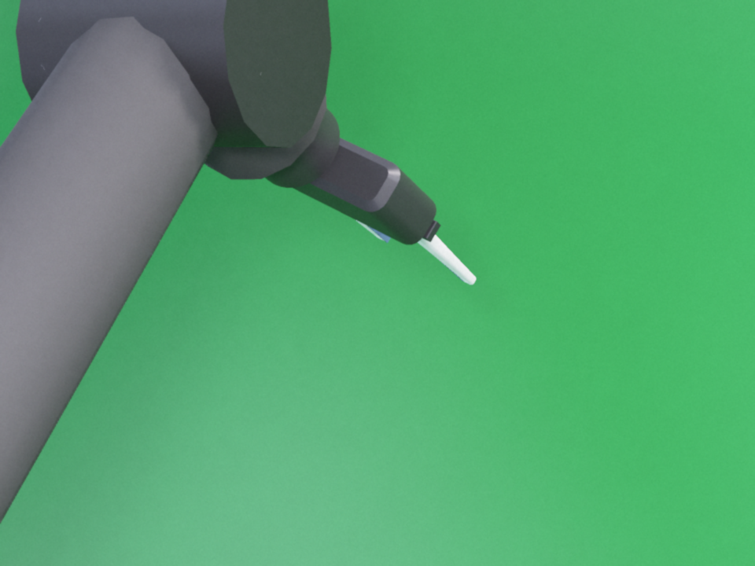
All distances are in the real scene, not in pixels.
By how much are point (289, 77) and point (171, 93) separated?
6.1 centimetres

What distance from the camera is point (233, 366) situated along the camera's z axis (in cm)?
119.5

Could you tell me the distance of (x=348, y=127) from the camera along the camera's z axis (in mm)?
1317

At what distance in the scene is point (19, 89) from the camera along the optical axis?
1499 millimetres

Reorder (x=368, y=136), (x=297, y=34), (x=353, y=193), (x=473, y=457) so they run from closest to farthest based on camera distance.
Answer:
(x=297, y=34) → (x=353, y=193) → (x=473, y=457) → (x=368, y=136)

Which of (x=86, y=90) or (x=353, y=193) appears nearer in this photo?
(x=86, y=90)

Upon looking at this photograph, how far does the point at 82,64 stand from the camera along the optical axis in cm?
57.1

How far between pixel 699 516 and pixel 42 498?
0.50m

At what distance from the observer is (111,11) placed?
58.9 cm

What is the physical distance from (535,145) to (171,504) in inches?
15.82

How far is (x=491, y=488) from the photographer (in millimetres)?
1054

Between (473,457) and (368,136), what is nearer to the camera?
(473,457)

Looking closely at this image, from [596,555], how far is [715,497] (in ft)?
0.28

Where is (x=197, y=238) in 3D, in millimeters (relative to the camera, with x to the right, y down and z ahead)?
(-151, -37, 1294)

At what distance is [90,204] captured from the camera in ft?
1.74

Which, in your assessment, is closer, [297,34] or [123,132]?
[123,132]

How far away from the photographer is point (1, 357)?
0.49m

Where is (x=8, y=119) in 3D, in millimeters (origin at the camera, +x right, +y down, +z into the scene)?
(-353, -156, 1475)

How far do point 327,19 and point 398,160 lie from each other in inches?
24.93

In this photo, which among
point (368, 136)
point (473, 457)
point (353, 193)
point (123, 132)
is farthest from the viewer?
point (368, 136)

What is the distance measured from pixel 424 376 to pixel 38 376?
0.65 m

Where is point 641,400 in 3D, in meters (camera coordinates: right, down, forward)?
(0.181, 0.081, 1.058)

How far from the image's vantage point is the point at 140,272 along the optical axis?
56.0 cm
